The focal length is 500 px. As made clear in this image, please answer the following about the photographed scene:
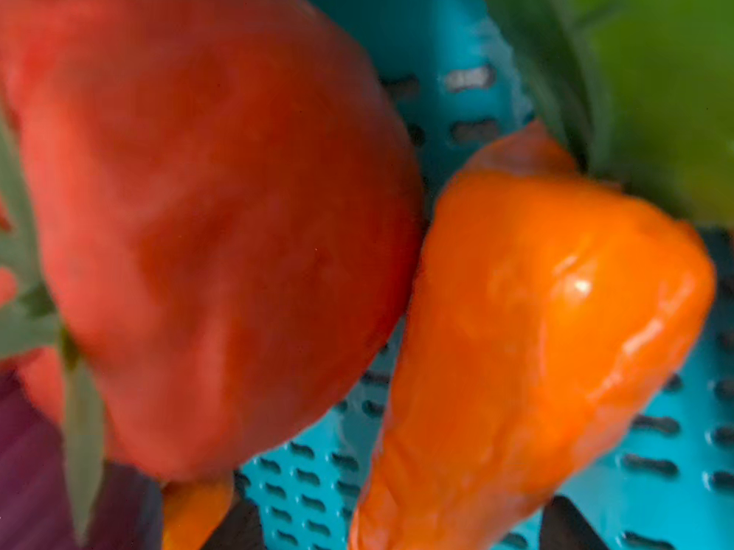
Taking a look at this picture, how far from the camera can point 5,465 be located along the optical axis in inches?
3.23

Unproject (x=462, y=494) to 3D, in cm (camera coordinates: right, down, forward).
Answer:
(1.5, 3.1, 7.5)

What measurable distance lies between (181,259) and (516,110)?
0.063m

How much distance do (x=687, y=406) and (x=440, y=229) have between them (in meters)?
0.061

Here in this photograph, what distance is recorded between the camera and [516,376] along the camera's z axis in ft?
0.196

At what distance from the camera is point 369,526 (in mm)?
100

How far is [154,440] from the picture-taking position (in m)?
0.061

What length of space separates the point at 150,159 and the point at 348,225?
0.022 meters

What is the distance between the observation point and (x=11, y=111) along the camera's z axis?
5.3 cm

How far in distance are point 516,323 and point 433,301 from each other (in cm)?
1.2

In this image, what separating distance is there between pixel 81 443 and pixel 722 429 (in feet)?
0.340

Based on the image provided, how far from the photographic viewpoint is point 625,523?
0.104m

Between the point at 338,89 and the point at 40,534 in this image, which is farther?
the point at 40,534

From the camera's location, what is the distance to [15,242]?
0.214ft

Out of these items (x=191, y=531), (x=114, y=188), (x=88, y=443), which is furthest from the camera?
(x=191, y=531)

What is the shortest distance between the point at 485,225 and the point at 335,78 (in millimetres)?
25

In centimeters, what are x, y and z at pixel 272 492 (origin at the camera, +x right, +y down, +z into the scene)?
(-2.9, 6.4, 16.5)

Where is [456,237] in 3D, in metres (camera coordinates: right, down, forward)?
(0.011, -0.005, 0.061)

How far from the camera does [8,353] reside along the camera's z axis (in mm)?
73

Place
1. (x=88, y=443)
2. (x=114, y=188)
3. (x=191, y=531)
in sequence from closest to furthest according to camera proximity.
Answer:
1. (x=114, y=188)
2. (x=88, y=443)
3. (x=191, y=531)

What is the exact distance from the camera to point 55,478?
8.5 cm

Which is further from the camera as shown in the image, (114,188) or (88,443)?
(88,443)
